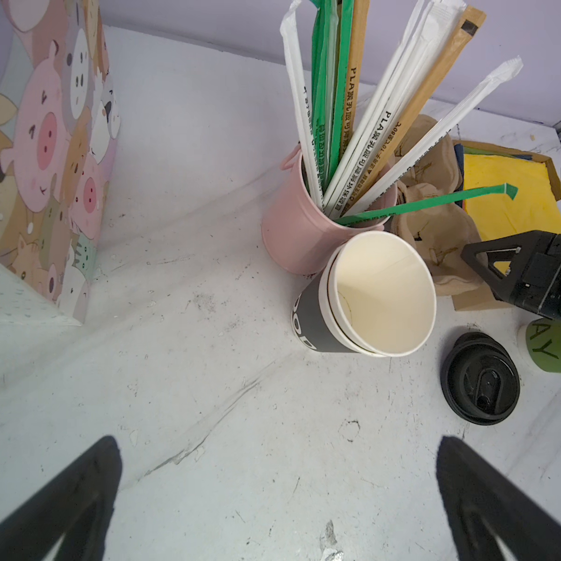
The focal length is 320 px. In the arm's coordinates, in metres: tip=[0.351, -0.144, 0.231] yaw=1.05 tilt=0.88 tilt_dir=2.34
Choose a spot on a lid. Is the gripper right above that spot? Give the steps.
Lid: pixel (479, 375)
Spot straight below the gripper: (209, 423)
Offset right in the image ≈ 0.294 m
Offset up in the image ≈ 0.042 m
Image right, in the arm's axes = (cos(yaw), sin(yaw)) = (cos(1.05), sin(1.05)) = (0.498, 0.867)
Image up, in the arm's axes = (-sin(yaw), cos(yaw)) = (-0.867, 0.498)
Move = offset right · image right + offset up · image up = 0.294 · (0.498, 0.867) + 0.042 · (-0.867, 0.498) = (0.110, 0.276) m
Target = tip + move = (0.351, -0.144) + (0.110, 0.276) = (0.461, 0.132) m
Distance to move = √(0.110² + 0.276²) = 0.297 m
Lined up (within 0.02 m)? 0.297 ≥ 0.02, so no
